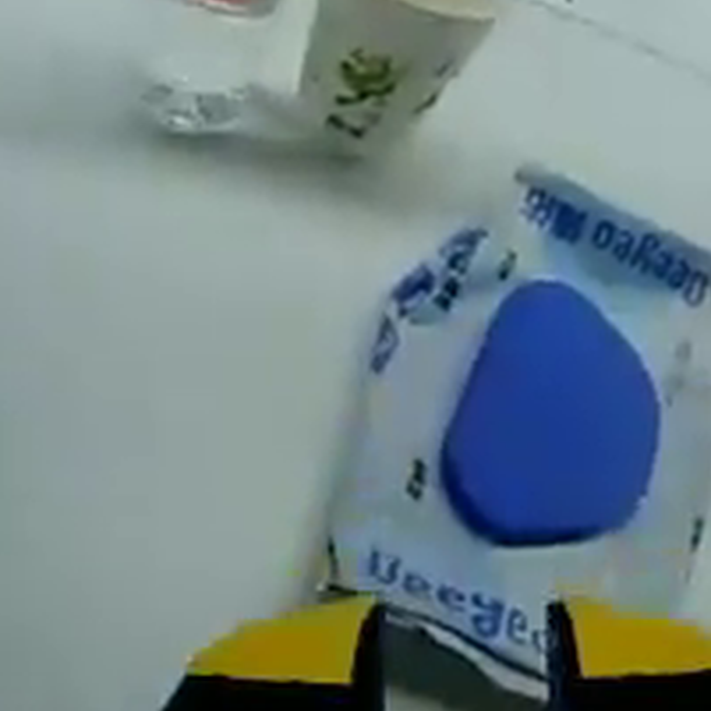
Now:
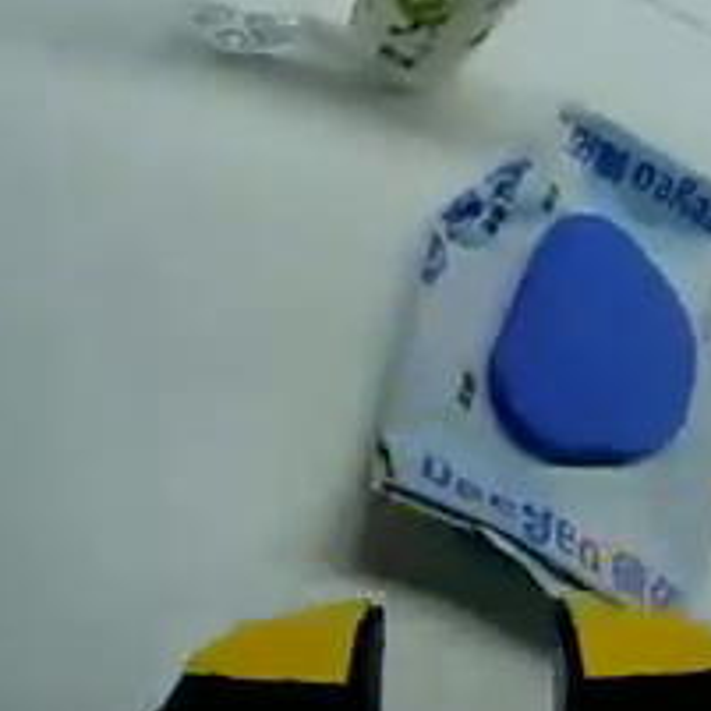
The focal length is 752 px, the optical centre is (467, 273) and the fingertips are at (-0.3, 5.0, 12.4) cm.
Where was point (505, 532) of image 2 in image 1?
[452, 627]
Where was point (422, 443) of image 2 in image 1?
[369, 539]
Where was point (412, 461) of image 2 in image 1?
[358, 559]
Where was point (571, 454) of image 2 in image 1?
[526, 534]
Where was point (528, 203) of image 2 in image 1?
[483, 273]
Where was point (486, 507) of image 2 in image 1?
[433, 602]
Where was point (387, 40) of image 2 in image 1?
[334, 110]
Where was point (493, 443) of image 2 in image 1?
[444, 531]
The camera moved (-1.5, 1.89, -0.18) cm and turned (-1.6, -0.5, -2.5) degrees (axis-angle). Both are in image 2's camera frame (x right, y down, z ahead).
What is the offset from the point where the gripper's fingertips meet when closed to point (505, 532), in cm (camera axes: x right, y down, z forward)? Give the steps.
Match in image 1: (452, 627)
Lens distortion: too large to triangulate
Depth ~ 17.7 cm
Right of the camera ~ 0.9 cm
Down from the camera ~ 6.4 cm
From the fingertips = (right, down, depth) - fingertips = (0.9, 6.4, 17.7) - (-0.3, 5.0, 12.4) = (1.2, 1.4, 5.3) cm
If I closed now, would that point be between the fingertips? no
